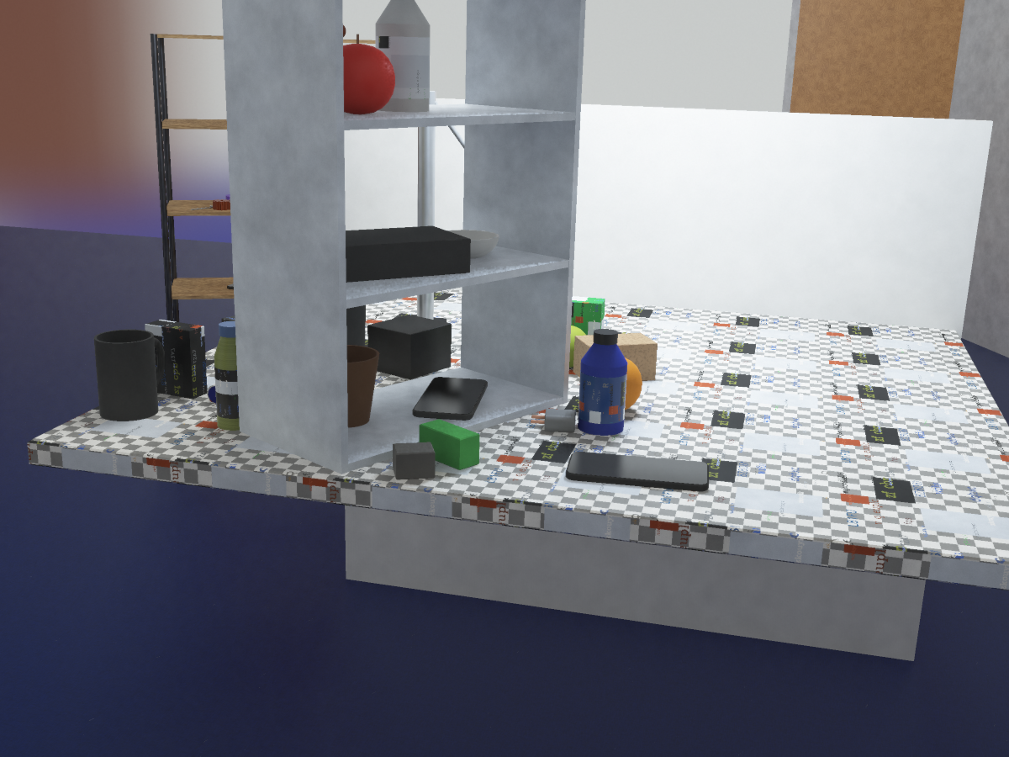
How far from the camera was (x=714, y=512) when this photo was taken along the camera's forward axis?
3.827 feet

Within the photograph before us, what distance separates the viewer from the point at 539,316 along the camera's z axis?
4.941ft

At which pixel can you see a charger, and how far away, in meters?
(557, 420), 1.385 meters

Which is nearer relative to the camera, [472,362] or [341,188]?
[341,188]

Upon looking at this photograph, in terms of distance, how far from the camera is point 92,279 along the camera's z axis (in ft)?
17.361

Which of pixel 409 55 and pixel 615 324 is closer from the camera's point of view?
pixel 409 55

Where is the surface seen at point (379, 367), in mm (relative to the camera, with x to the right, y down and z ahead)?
(-180, -15, 1626)

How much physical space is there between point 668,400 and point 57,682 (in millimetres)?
1233

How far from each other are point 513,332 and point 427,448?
0.351 m

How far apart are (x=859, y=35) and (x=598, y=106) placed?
128.5cm

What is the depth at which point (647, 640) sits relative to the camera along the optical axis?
7.240 ft

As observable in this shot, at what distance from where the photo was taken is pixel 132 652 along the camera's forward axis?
2112mm

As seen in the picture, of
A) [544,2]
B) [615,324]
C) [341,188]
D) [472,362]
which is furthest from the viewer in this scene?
[615,324]

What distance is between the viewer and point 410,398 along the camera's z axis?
4.859ft

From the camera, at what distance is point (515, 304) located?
5.024 ft

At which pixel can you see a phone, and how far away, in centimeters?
(451,399), 145.5 centimeters

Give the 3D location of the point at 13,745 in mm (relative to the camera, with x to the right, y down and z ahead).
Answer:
(-795, 594, 1826)

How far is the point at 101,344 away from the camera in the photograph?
1367 mm

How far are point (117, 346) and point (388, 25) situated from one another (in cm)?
50.0
